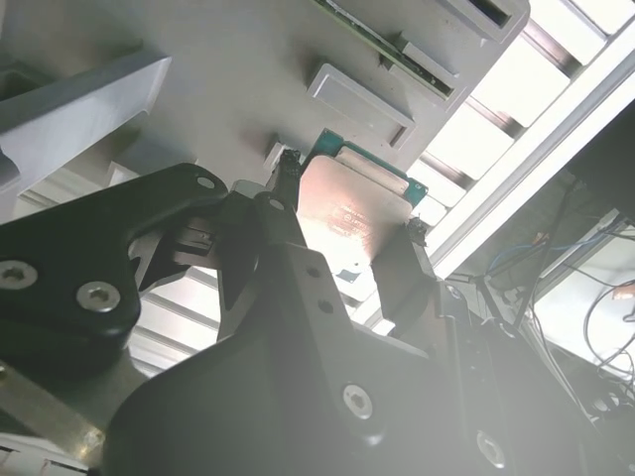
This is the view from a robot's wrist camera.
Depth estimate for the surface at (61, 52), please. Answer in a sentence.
The surface at (61, 52) sits about 20.0 cm away.

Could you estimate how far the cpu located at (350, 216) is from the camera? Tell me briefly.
Estimated at 14.5 cm.

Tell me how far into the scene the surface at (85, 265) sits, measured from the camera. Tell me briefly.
Roughly 6.8 cm.

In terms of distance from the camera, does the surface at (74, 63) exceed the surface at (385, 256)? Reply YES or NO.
YES

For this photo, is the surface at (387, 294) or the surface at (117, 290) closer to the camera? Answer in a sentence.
It's the surface at (117, 290).

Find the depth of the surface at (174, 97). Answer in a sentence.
I'd estimate 21.2 cm.

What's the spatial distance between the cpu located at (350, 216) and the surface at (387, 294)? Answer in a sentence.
It comes to 3.1 cm.

